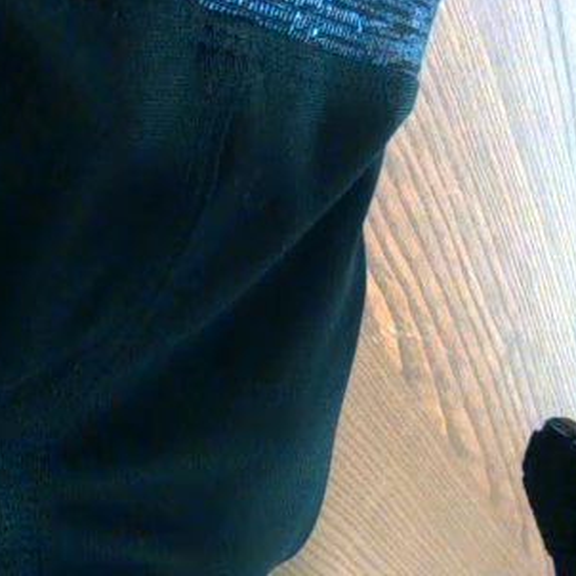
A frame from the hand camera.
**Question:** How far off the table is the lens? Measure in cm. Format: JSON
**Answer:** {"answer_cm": 15.6}

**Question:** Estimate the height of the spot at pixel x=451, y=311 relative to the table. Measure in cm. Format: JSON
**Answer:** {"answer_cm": 0.0}

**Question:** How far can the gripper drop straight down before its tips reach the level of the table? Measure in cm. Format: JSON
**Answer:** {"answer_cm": 9.1}

